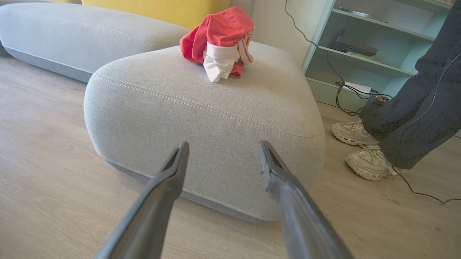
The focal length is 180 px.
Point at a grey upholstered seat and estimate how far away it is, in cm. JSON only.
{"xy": [202, 108], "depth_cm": 33.3}
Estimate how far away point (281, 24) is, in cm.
130.3
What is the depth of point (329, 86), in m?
1.388
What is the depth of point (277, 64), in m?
0.592
